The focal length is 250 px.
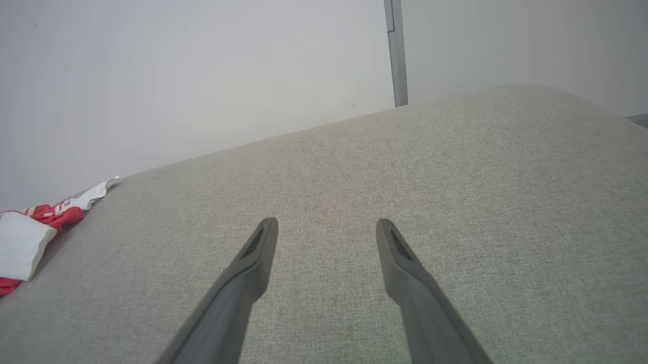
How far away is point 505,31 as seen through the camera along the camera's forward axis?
57.2 cm

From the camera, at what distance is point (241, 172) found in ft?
1.169

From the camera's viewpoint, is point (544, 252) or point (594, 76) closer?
point (544, 252)

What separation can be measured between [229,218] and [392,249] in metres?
0.226

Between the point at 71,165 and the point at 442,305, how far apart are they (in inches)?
39.51

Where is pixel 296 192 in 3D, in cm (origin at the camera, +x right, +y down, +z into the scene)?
(-2.9, 1.3, 28.0)

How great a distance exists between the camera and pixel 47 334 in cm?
22.2

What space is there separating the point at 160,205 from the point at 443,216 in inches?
13.83

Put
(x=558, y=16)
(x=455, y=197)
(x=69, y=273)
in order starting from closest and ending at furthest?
1. (x=455, y=197)
2. (x=69, y=273)
3. (x=558, y=16)

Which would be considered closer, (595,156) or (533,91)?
(595,156)

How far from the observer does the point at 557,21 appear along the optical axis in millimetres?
556

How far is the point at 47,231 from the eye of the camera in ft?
1.063

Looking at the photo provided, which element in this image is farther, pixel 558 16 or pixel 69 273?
pixel 558 16

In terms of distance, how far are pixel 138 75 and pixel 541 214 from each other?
2.540 feet

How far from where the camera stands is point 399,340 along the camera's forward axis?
0.490 feet

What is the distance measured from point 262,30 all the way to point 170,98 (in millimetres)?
286

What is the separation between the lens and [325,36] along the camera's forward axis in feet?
1.783

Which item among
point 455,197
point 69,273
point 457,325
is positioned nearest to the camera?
point 457,325

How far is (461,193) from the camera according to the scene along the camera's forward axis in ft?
0.726

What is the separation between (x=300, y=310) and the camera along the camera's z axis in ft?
0.584

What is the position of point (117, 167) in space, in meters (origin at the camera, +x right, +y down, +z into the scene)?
(-0.597, -0.039, 0.714)

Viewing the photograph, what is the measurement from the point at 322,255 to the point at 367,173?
0.360 ft

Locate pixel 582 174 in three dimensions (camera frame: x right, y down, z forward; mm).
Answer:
(225, -6, 207)
